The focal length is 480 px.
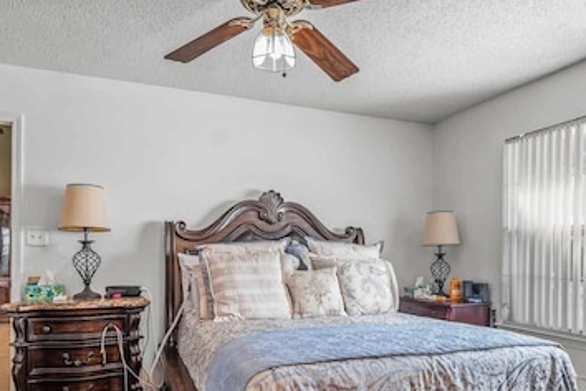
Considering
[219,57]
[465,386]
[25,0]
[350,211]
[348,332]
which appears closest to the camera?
[465,386]

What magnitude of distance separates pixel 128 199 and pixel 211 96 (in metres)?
1.10

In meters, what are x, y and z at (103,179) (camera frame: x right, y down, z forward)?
(-1.46, -0.10, 3.84)

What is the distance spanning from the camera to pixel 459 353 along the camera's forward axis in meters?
1.96

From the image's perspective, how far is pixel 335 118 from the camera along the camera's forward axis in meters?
4.59

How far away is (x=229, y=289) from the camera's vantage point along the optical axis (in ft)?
10.1

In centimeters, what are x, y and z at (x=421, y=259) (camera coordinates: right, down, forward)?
(130, 65, 471)

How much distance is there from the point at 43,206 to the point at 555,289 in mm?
3859

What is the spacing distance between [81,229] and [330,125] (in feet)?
7.60

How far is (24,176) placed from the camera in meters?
3.68

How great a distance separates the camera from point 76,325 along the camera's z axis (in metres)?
3.14

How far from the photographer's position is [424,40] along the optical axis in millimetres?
3057

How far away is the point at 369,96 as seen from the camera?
4.14m

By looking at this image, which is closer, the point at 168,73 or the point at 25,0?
the point at 25,0

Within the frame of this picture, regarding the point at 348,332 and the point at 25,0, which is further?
the point at 25,0

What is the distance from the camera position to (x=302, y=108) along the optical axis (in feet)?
14.7

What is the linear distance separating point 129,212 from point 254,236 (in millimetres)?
993

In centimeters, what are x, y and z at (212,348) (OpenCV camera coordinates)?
(-40, 77, 235)

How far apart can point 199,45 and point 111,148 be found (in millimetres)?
1726

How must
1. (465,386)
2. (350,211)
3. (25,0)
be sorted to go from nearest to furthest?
(465,386)
(25,0)
(350,211)

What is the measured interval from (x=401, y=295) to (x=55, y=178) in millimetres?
3035

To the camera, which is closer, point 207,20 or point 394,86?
point 207,20

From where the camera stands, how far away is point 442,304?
12.1 ft
